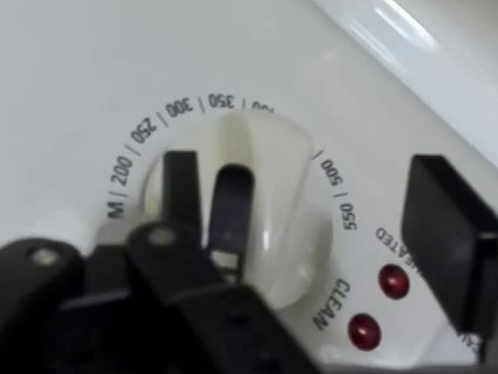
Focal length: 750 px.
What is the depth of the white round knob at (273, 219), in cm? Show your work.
True size: about 5.1 cm
Edge pixels: (226, 114), (306, 291)
Size in the image = sqrt((306 - 226)^2 + (291 - 114)^2) = 194 px
Depth = focal length * true size / size in the image = 750 * 5.1 / 194 = 19.7 cm
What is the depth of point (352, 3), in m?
0.355
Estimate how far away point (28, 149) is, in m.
0.184
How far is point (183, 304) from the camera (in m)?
0.099
